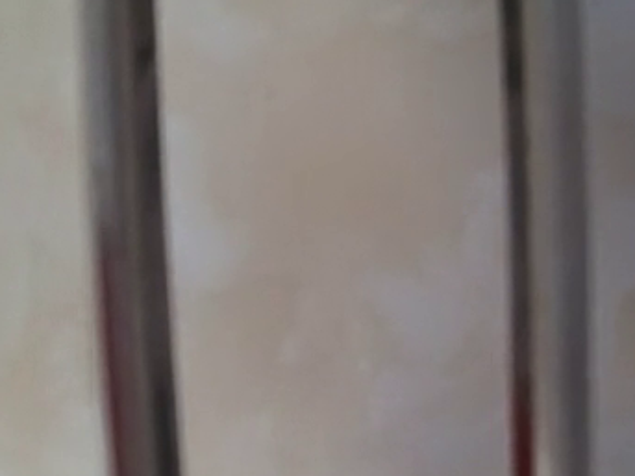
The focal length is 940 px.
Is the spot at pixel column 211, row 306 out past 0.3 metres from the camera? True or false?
False.
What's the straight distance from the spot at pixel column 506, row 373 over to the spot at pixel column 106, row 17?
~0.075 metres
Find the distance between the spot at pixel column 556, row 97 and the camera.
Roughly 0.120 metres from the viewpoint.
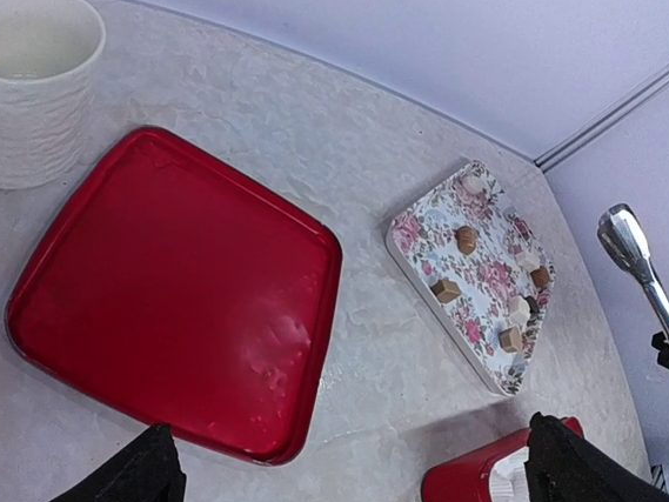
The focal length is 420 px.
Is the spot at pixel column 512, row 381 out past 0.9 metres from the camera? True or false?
False.
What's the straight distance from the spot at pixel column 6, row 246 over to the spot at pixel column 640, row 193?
~0.980 metres
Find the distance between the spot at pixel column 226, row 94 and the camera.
Roughly 0.349 metres from the viewpoint.
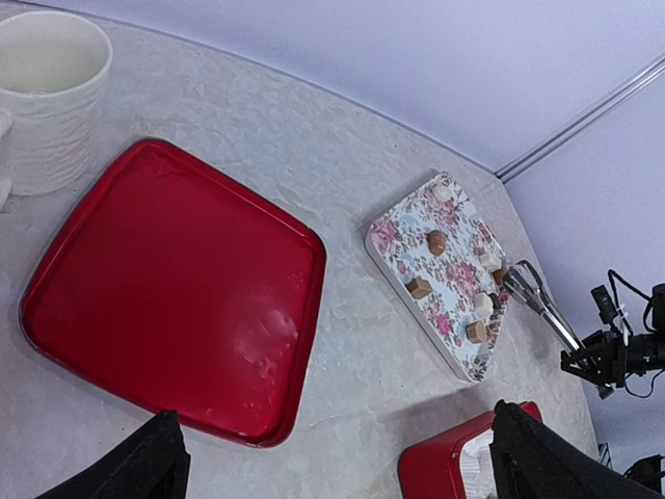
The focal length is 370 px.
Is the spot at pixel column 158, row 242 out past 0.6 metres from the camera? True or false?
False.
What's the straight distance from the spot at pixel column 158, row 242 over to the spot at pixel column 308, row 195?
~0.162 metres
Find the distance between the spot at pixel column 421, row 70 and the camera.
Roughly 0.530 metres from the viewpoint.
